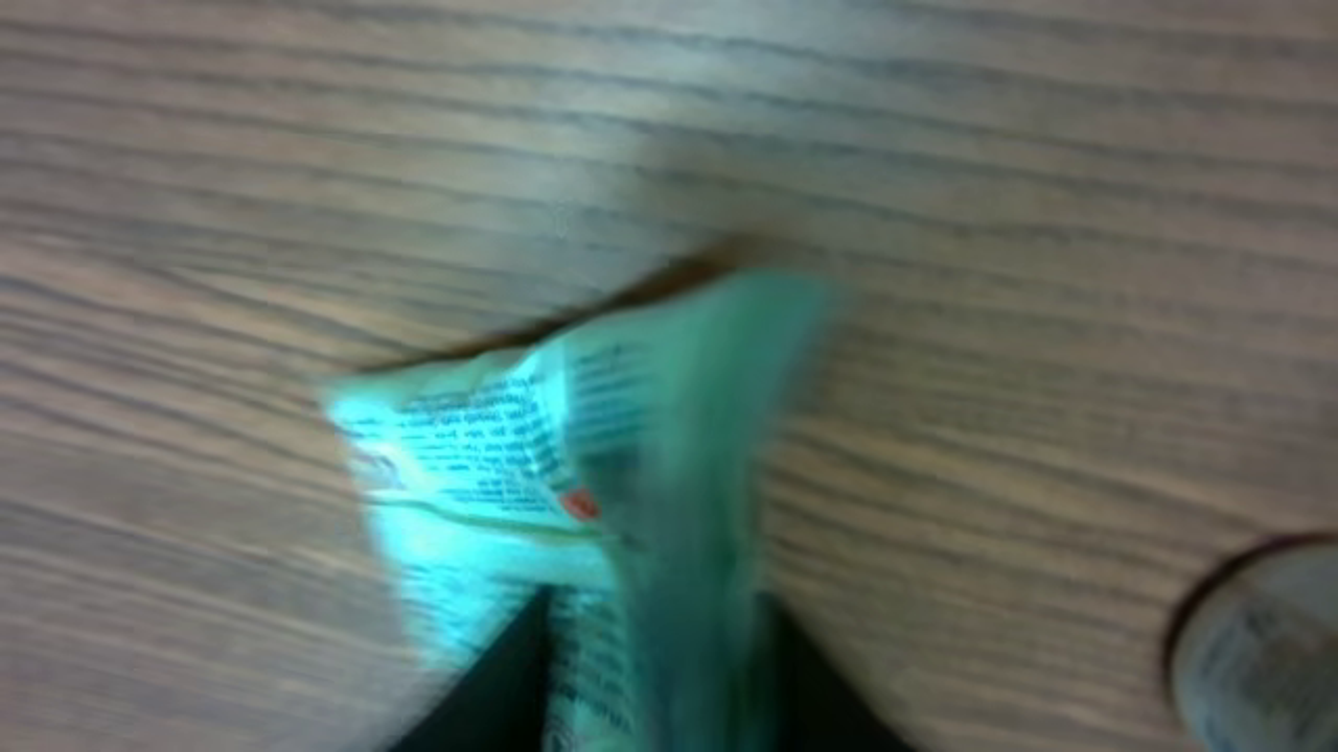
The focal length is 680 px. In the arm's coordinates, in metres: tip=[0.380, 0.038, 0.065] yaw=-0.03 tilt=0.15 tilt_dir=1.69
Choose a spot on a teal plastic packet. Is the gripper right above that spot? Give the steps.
Teal plastic packet: pixel (555, 468)
Going straight down, the gripper lands at: (668, 477)
Gap right in the picture ≈ -0.024 m
Gap up in the picture ≈ 0.000 m
Picture right, in the arm's axes = (cos(yaw), sin(yaw)) = (cos(-0.03), sin(-0.03)) = (1.000, -0.030)
Picture up, in the arm's axes = (-sin(yaw), cos(yaw)) = (0.030, 1.000)
Move = gap right × picture right + gap up × picture up = -0.024 × (1.000, -0.030) + 0.000 × (0.030, 1.000) = (-0.024, 0.001) m
New position = tip + move = (0.380, 0.038) + (-0.024, 0.001) = (0.356, 0.039) m
Distance to move = √((-0.024)² + 0.001²) = 0.024 m
Lined up (within 0.02 m)? 0.024 ≥ 0.02, so no
